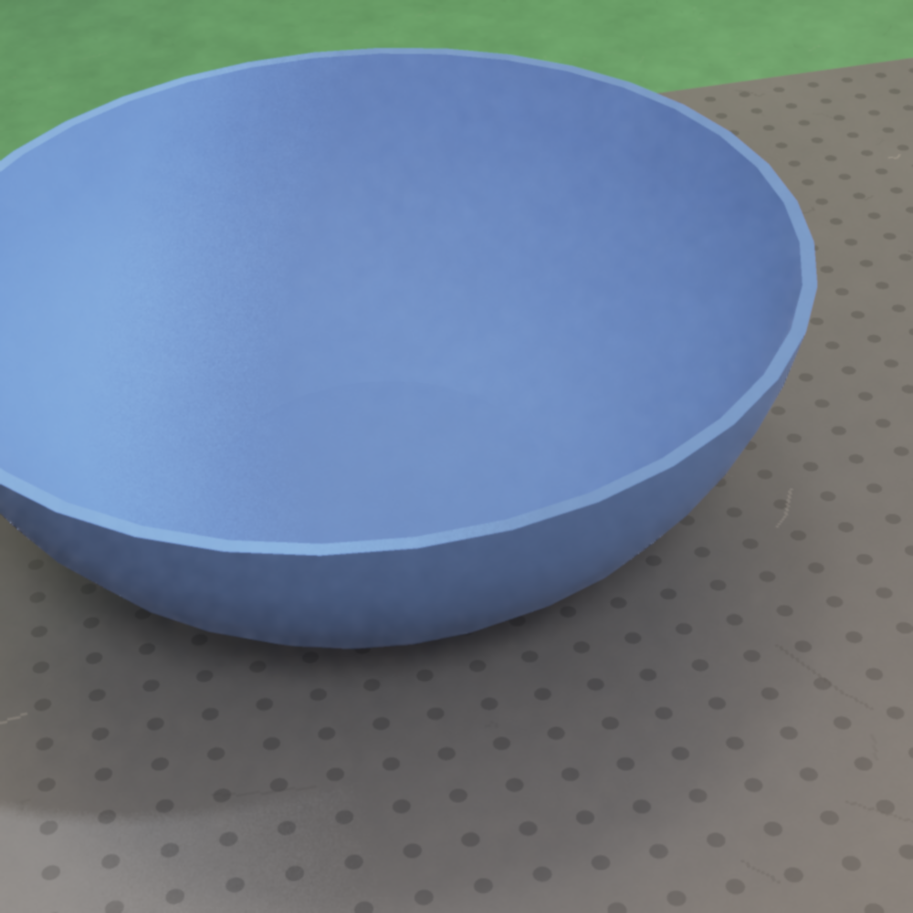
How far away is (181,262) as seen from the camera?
467 millimetres

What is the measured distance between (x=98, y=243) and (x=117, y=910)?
17.6 cm

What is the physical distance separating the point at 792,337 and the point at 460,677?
0.10m

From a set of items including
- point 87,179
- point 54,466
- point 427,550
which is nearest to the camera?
point 427,550

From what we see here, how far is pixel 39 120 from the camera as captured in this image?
2026 millimetres

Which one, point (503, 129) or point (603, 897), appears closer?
point (603, 897)

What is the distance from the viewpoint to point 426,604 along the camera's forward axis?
33.7 centimetres

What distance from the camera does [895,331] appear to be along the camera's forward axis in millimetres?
480

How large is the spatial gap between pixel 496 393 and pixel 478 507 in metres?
0.04

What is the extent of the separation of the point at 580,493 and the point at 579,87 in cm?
10.4

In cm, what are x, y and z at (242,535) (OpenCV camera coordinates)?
(-4.8, 1.8, 42.1)

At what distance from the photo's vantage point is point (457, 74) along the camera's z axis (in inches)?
18.44

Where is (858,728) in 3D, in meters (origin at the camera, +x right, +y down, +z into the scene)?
(0.081, 0.054, 0.373)

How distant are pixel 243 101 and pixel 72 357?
8.1 centimetres

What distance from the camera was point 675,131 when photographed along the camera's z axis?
441 millimetres

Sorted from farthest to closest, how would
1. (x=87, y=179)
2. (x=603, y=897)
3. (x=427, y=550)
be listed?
(x=87, y=179) > (x=603, y=897) > (x=427, y=550)

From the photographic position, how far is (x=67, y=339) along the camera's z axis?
17.37 inches

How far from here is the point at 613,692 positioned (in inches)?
15.10

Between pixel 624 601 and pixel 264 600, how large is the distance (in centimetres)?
10.1

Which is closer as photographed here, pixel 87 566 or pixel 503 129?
pixel 87 566

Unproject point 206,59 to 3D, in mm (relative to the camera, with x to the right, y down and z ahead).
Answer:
(-285, -453, 2125)

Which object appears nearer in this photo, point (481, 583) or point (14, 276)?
point (481, 583)

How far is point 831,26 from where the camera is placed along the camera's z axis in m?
2.12
